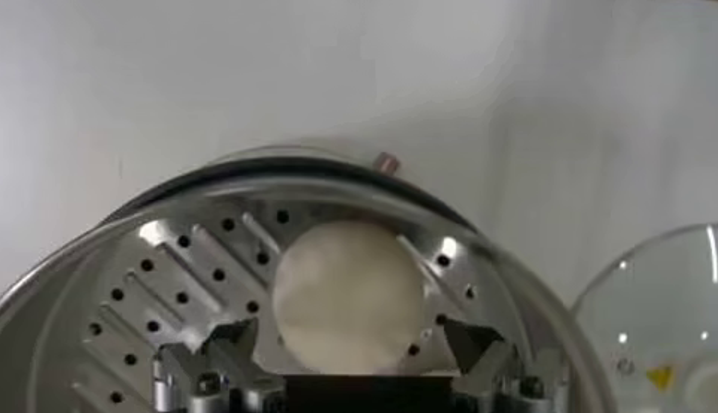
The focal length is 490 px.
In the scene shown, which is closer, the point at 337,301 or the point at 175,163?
the point at 337,301

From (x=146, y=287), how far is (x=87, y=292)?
3.0 cm

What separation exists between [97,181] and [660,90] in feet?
1.550

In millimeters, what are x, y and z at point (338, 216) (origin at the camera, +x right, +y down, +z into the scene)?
(-11, 5, 247)

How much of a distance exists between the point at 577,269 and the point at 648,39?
0.664 feet

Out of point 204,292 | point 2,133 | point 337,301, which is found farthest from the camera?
point 2,133

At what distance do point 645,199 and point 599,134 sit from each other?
7.6 centimetres

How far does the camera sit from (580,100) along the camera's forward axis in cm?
42.1

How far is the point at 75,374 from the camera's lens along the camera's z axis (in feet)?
0.830

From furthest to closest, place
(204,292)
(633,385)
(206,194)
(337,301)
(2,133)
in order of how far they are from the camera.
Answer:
(633,385) > (2,133) > (204,292) > (337,301) > (206,194)

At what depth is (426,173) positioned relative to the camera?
1.351ft

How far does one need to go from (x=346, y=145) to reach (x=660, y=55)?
0.906 feet

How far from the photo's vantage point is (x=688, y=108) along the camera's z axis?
17.21 inches

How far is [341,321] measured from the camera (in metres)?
0.231

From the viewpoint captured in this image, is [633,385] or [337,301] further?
[633,385]

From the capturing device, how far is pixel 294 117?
15.18 inches

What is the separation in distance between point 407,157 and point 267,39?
0.144 metres

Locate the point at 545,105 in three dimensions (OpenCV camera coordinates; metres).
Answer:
(0.155, -0.084, 0.417)

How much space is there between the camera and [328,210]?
247 mm

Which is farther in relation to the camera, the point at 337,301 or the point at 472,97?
the point at 472,97

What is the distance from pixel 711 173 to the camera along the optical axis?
17.80 inches

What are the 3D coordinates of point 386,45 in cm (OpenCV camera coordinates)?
(2.1, -12.6, 38.6)

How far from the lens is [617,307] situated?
1.503 feet
